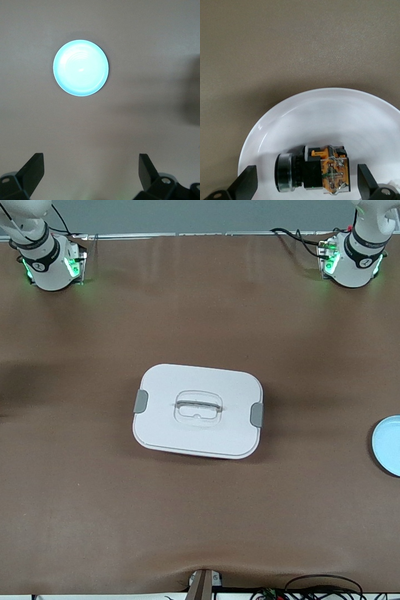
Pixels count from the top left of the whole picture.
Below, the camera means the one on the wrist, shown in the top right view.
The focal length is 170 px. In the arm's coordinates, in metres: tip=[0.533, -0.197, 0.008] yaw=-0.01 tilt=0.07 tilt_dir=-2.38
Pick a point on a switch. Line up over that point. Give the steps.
Switch: pixel (310, 173)
Where the gripper would land: (307, 167)
Offset right in the image ≈ 0.005 m
Offset up in the image ≈ 0.002 m
Image right, in the arm's axes = (cos(yaw), sin(yaw)) = (cos(-0.01), sin(-0.01)) = (1.000, -0.010)
Image up, in the arm's axes = (-sin(yaw), cos(yaw)) = (0.010, 1.000)
Move = offset right × image right + offset up × image up = 0.005 × (1.000, -0.010) + 0.002 × (0.010, 1.000) = (0.005, 0.002) m
Goal = tip + move = (0.533, -0.197) + (0.005, 0.002) = (0.538, -0.195) m
Length of the move = √(0.005² + 0.002²) = 0.005 m
Lined up already (within 0.02 m)? 0.005 < 0.02, so yes
